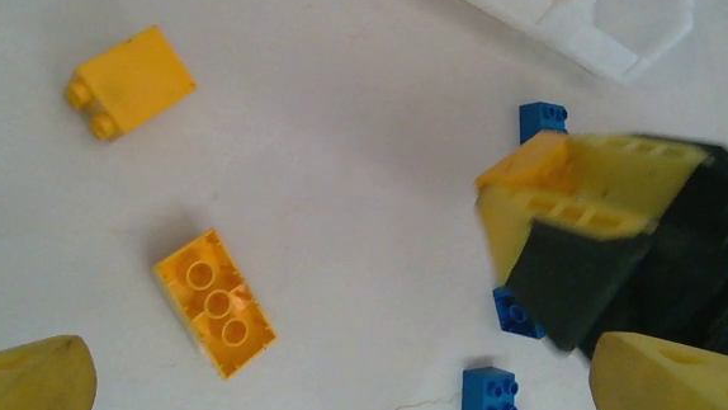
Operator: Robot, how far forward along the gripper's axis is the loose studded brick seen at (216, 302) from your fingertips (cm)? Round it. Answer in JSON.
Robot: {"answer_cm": 11}
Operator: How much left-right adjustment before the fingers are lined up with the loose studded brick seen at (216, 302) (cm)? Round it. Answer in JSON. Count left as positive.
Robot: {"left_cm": 6}
